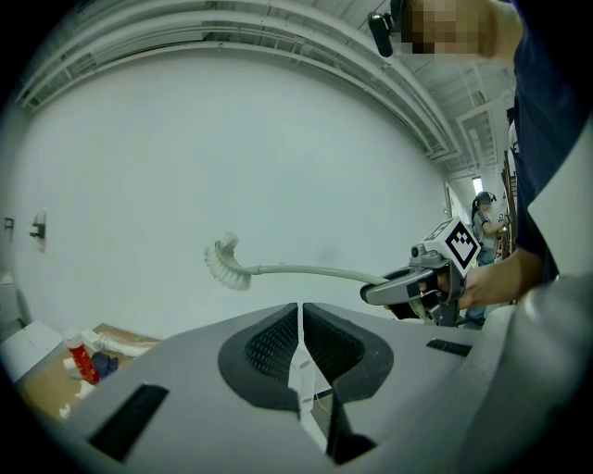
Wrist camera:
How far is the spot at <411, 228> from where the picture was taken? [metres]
~1.048 metres
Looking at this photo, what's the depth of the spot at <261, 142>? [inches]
~23.9 inches
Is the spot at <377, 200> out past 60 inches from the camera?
no
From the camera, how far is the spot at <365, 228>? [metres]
~0.817 metres
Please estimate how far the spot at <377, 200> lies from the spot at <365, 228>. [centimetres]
~24.6 centimetres
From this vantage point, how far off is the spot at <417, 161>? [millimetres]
~1252 millimetres
